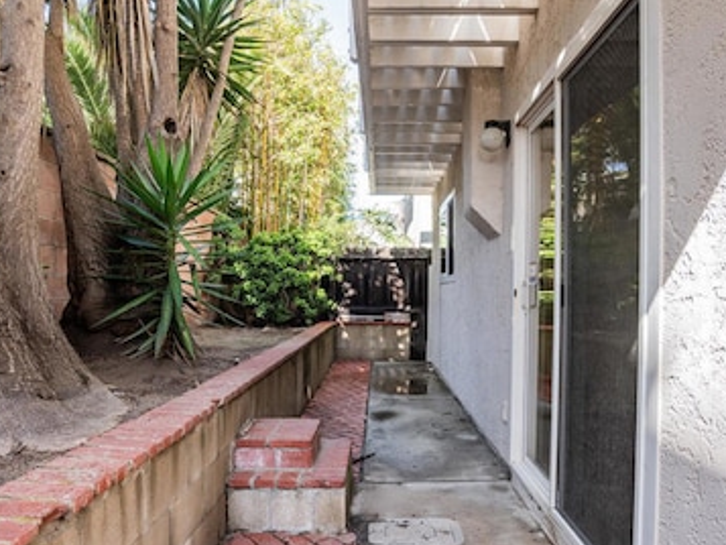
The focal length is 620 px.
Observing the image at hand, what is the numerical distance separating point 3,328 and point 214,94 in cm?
373

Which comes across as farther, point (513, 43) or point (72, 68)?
point (72, 68)

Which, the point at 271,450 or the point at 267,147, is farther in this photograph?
the point at 267,147

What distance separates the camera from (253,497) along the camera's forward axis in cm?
291

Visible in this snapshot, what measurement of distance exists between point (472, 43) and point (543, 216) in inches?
49.6

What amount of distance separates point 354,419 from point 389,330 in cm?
405

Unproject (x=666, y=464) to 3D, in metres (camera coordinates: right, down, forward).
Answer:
(0.85, 0.54, 1.73)

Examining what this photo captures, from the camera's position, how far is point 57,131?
4105mm

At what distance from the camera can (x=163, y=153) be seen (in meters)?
3.58

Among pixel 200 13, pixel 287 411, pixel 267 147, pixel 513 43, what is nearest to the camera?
pixel 513 43

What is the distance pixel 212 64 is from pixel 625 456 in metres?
5.06

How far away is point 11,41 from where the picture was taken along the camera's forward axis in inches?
114

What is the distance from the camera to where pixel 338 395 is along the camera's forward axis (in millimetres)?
6292

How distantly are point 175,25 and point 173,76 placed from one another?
39cm

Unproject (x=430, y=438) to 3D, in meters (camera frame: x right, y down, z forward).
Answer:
(0.51, 1.27, 4.70)

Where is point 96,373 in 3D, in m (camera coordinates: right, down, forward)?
(-1.53, 0.58, 3.55)

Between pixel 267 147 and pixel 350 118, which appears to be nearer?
pixel 267 147

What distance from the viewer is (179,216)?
368cm

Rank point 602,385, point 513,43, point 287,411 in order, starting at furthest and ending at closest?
point 287,411, point 513,43, point 602,385

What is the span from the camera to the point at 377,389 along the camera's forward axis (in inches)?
270

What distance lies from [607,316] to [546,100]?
56.2 inches

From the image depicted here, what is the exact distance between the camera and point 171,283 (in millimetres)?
3660

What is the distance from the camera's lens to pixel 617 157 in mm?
2237
